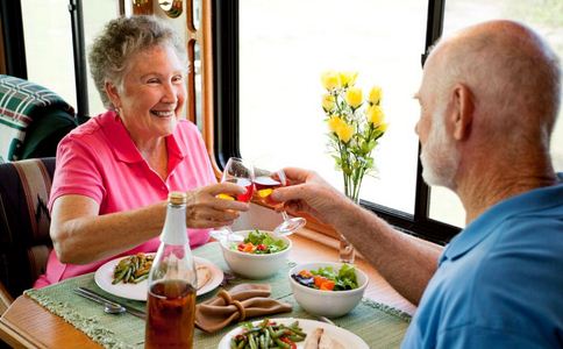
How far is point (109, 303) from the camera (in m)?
1.617
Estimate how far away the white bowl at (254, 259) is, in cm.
179.3
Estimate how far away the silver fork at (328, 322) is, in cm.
156.7
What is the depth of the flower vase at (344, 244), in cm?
199.7
